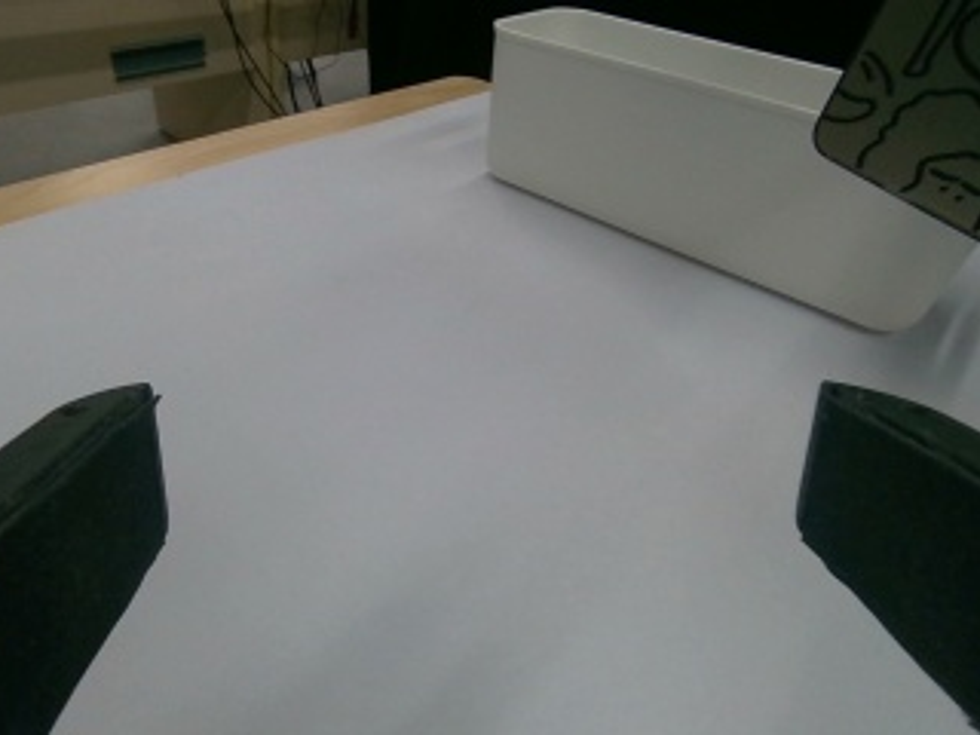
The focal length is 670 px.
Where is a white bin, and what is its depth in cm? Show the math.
Position in the image: (650, 117)
Opposite edges: (496, 58), (972, 247)
Size in the image = √((972 - 496)² + (247 - 58)²) = 512 px
Physical size ≈ 25.7 cm
Depth = focal length × physical size / size in the image = 670 × 25.7 / 512 = 33.6 cm
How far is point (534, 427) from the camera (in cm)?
26.6
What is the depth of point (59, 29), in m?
1.252
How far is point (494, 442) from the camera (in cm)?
25.8
